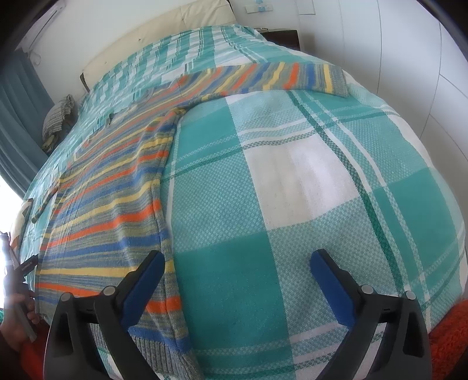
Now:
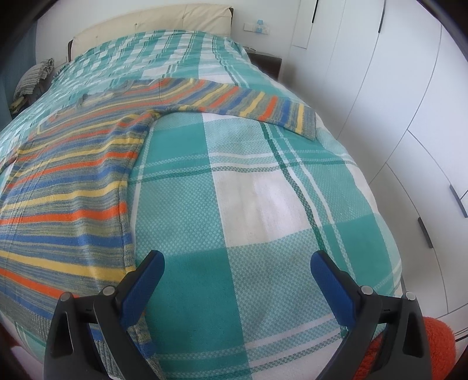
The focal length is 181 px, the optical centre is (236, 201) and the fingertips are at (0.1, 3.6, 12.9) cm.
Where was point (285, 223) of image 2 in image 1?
[329, 194]
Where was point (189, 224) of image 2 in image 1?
[224, 210]
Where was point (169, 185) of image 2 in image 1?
[201, 173]
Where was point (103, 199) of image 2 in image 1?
[138, 201]
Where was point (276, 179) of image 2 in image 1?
[314, 144]
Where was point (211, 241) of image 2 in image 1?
[250, 224]
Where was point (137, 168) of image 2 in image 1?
[169, 165]
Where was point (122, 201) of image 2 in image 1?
[155, 199]
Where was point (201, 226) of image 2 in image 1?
[237, 210]
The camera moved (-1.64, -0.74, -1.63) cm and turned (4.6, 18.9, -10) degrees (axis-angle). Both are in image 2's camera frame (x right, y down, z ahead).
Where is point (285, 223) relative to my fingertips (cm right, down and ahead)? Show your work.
In image 1: (329, 194)
Lens distortion: too large to triangulate
Depth by eye: about 14.9 cm
Right of the camera: about 4.2 cm
Down from the camera: about 1.9 cm
From the fingertips = (right, down, depth) - fingertips = (4.2, 1.9, 14.9) - (0.1, 3.6, 12.9) = (4.1, -1.7, 2.0) cm
Is that point where the fingertips would close? no
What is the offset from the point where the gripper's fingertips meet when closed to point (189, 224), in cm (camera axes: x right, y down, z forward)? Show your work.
In image 1: (224, 210)
Lens distortion: small
Without the rotation = (224, 210) rotated by (-4.6, -18.9, 10) degrees = (157, 218)
Parallax in x = 157 - 189 = -32 px
Pixels from centre = 157 - 236 = -79 px
Depth = (focal length * move right - pixels from centre * move ahead) / parallax = (181 * (-1.64) - (-79) * (-1.63)) / (-32) = (-296.84 - 128.77) / (-32) = -425.61 / (-32) = 13.3 cm
Right of the camera: about -3.6 cm
Down from the camera: about 1.8 cm
From the fingertips = (right, down, depth) - fingertips = (-3.6, 1.8, 13.3) - (0.1, 3.6, 12.9) = (-3.7, -1.8, 0.4) cm
Is that point where the fingertips would close? maybe
